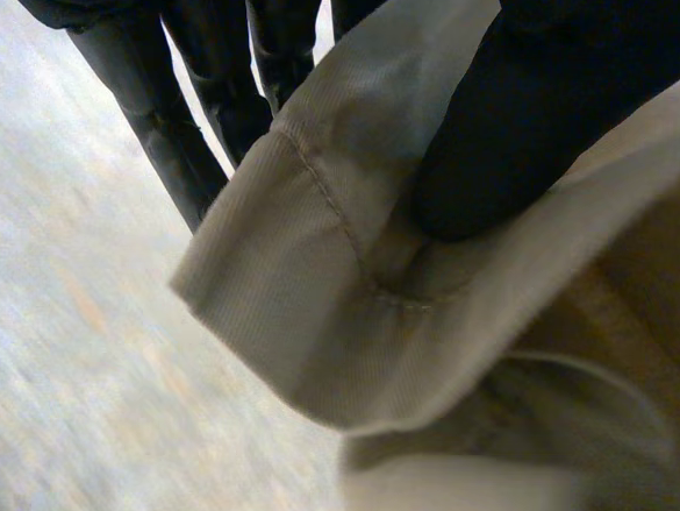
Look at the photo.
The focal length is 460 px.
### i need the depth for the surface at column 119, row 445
24.9in

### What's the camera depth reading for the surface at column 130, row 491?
24.6in

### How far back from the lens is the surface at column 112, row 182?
26.5in

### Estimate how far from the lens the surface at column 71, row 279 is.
25.6in

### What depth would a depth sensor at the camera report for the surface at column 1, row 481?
23.7in

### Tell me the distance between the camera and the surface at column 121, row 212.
26.4in

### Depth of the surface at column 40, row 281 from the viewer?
25.4in

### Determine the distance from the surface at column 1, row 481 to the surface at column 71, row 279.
10.7in

